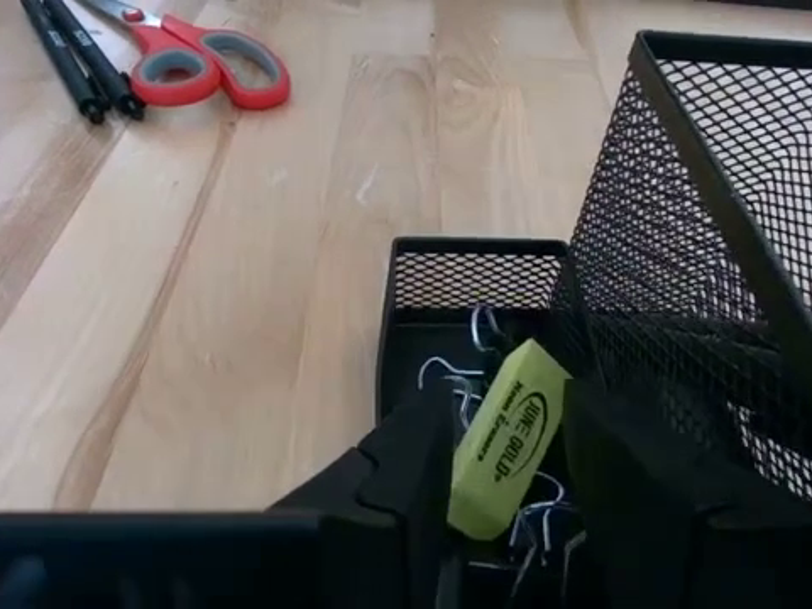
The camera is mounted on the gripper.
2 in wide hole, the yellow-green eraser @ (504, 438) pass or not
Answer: Yes.
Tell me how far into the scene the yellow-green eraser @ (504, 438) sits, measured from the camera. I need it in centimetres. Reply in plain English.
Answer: In camera coordinates, the yellow-green eraser @ (504, 438) has a depth of 13.7 cm.
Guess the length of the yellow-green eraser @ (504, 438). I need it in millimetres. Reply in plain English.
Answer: The real-world length of the yellow-green eraser @ (504, 438) comes to approximately 50 mm.
